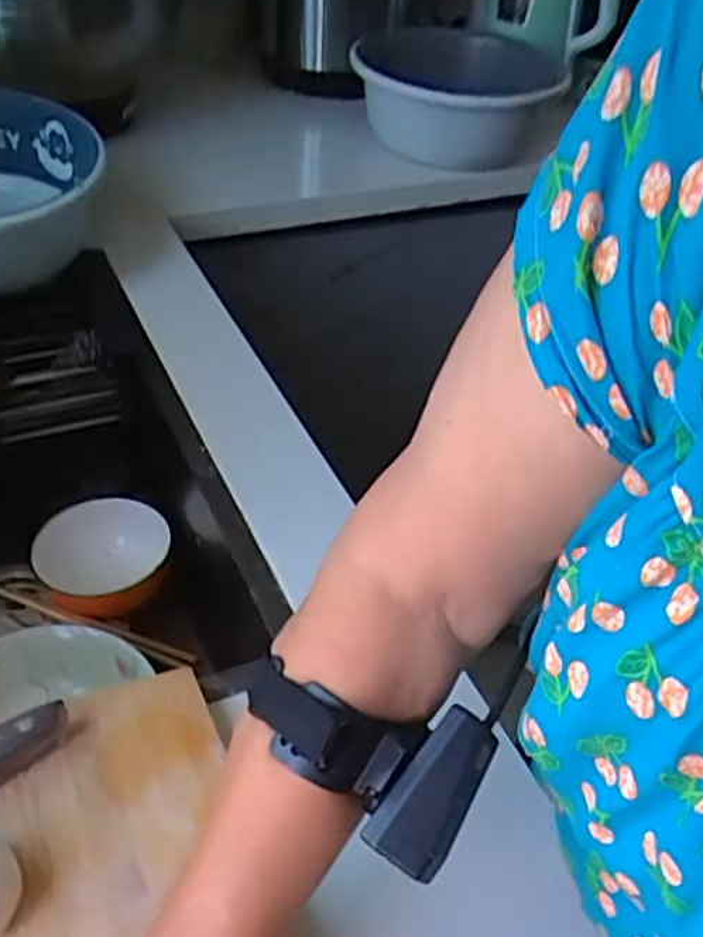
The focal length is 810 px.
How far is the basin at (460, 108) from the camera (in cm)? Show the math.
Edges: (351, 47), (566, 90)
True size ≈ 32.9 cm
Size in the image = √((566 - 351)² + (90 - 47)²) = 219 px
Distance = focal length × true size / size in the image = 810 × 32.9 / 219 = 121.7 cm
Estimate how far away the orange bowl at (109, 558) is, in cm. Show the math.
Edges: (30, 556), (170, 556)
True size ≈ 14.5 cm
Size in the image = 170 - 30 = 140 px
Distance = focal length × true size / size in the image = 810 × 14.5 / 140 = 83.9 cm
